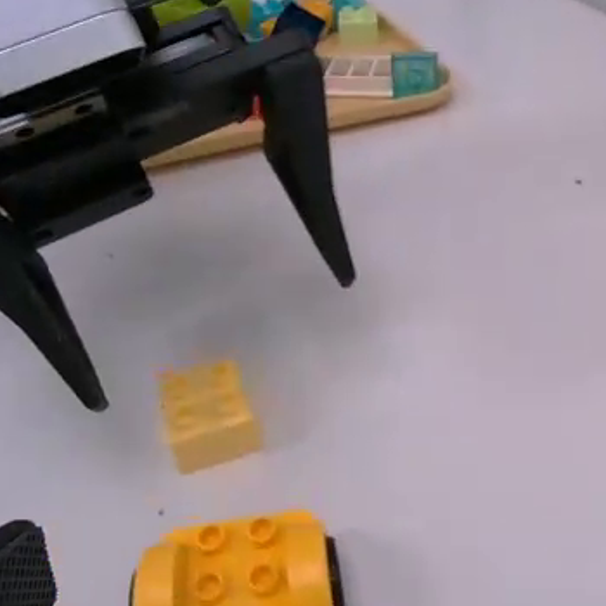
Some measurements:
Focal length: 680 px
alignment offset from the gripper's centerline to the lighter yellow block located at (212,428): Left: 5.8cm / down: 7.5cm.
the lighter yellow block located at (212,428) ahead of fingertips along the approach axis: 13.2cm.
